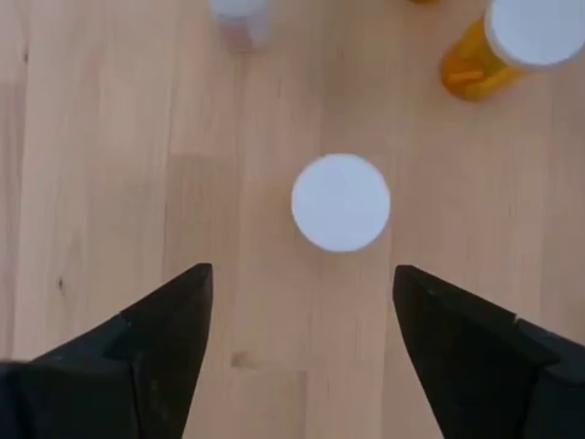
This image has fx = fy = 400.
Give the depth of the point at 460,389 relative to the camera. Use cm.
approx. 7.9cm
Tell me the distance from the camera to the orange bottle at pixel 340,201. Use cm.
approx. 17.7cm
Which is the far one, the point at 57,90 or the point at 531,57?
the point at 57,90
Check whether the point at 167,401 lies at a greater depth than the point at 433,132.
no
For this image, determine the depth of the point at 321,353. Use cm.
approx. 23.5cm
